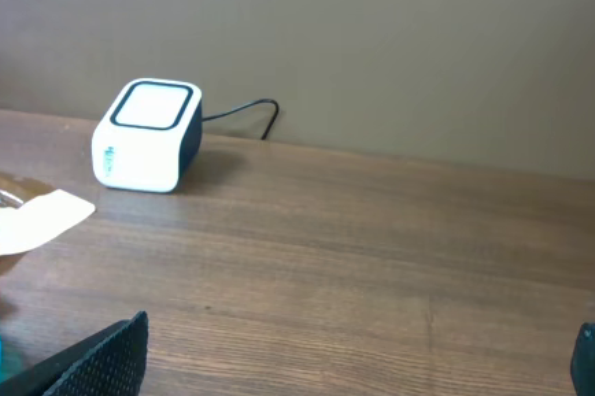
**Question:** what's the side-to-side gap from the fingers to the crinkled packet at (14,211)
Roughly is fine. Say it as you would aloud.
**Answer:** left thirty-one centimetres

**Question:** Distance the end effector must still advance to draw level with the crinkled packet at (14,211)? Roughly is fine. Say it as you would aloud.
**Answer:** twenty-seven centimetres

